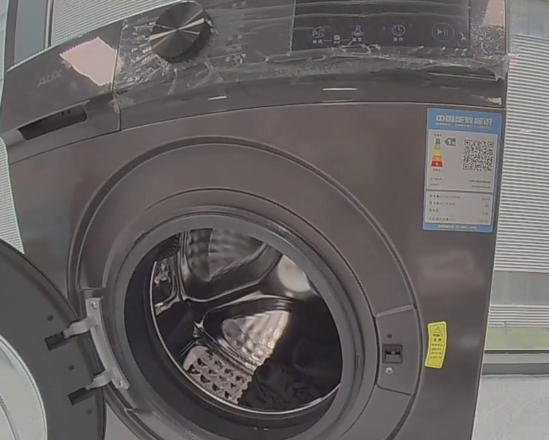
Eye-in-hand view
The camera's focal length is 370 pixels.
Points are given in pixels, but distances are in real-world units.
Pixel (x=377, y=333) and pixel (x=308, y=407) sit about eight inches from each other.
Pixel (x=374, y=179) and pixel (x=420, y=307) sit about five inches from each other.
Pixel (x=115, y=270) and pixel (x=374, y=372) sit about thirteen inches from each other.
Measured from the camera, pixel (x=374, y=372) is fifteen inches away.
